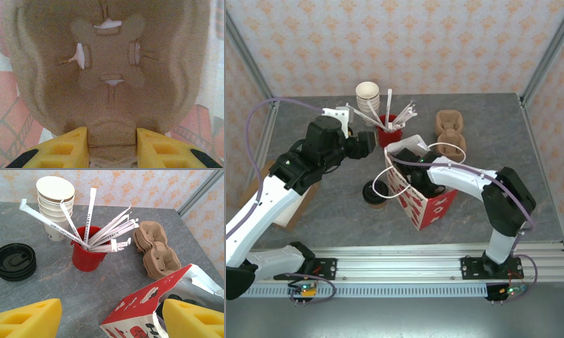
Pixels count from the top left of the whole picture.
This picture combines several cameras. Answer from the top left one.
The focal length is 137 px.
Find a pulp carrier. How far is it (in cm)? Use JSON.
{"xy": [112, 70], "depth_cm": 11.8}
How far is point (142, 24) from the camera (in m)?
0.101
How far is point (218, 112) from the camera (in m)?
0.139
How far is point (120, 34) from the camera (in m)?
0.111
